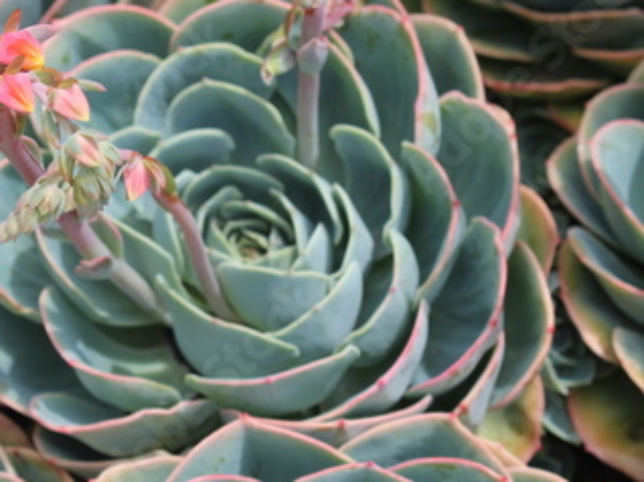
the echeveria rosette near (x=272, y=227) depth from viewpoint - 46.9 cm
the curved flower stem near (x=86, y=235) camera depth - 41.3 cm
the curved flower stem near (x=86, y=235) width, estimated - 0.5 cm
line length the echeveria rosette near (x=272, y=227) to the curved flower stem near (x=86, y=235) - 7.3 cm
